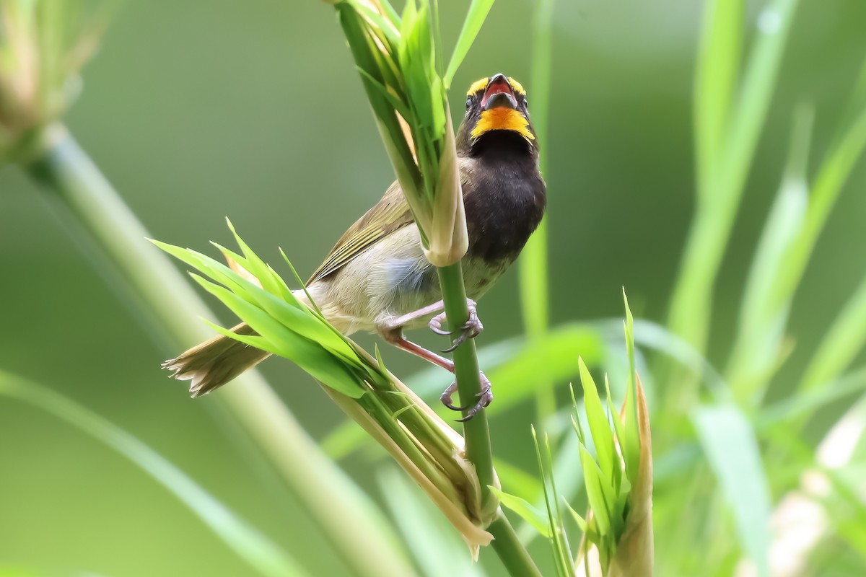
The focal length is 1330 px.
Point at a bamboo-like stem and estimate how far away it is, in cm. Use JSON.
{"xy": [468, 378], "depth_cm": 26.4}
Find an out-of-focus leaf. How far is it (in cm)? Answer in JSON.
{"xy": [770, 268], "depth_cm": 42.8}
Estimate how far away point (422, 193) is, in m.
0.256
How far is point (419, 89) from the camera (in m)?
0.243
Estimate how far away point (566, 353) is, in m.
0.387
